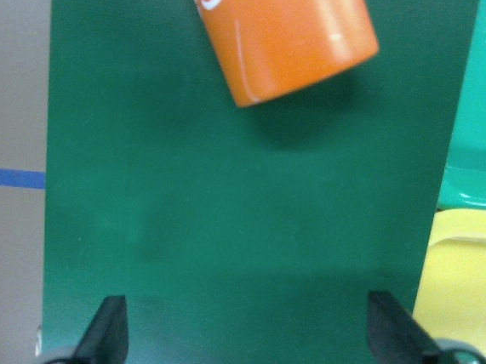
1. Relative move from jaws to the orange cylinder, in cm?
right 1 centimetre, up 10 centimetres, back 4 centimetres
